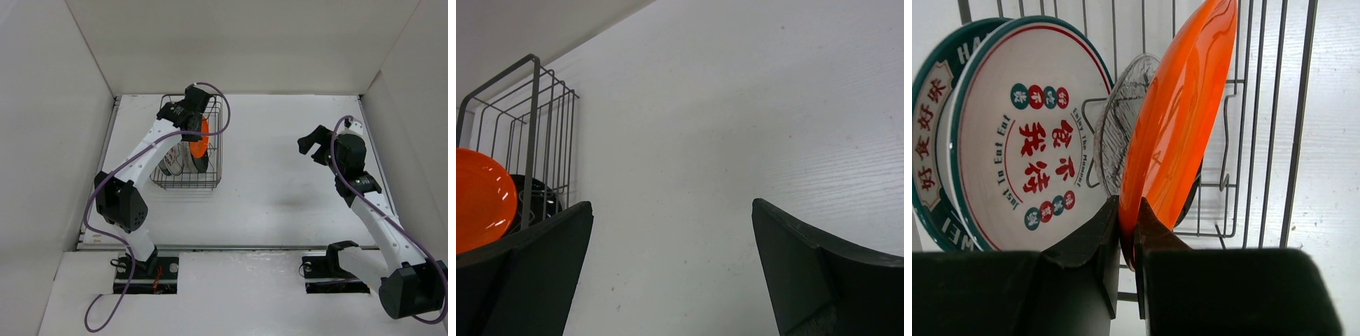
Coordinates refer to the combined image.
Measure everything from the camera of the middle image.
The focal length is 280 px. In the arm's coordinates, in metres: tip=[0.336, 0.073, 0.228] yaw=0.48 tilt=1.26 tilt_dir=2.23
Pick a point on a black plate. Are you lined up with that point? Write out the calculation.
Black plate: pixel (540, 196)
Spot straight below the gripper: (765, 236)
Error right in the picture ≈ -0.352 m
Error up in the picture ≈ 0.083 m
Picture right, in the arm's axes = (cos(yaw), sin(yaw)) = (cos(0.48), sin(0.48)) = (0.887, 0.462)
Picture up, in the arm's axes = (-sin(yaw), cos(yaw)) = (-0.462, 0.887)
Move = error right × picture right + error up × picture up = -0.352 × (0.887, 0.462) + 0.083 × (-0.462, 0.887) = (-0.351, -0.089) m
New position = tip + move = (0.336, 0.073) + (-0.351, -0.089) = (-0.015, -0.016) m
Length of the move = √((-0.351)² + (-0.089)²) = 0.362 m
Lined up (within 0.02 m)? 0.362 ≥ 0.02, so no
